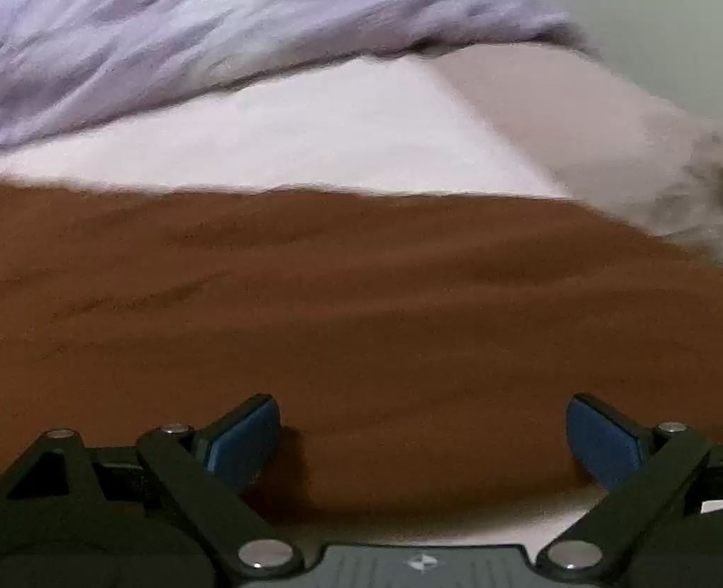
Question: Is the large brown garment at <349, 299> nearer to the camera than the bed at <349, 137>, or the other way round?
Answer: large brown garment

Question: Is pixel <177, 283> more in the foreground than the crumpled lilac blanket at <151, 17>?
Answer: Yes.

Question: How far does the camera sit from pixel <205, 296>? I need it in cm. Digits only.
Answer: 19.4

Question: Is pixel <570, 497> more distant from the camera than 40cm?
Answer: No.

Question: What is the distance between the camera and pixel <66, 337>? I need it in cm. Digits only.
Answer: 17.3

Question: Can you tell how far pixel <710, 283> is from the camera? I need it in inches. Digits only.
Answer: 8.1

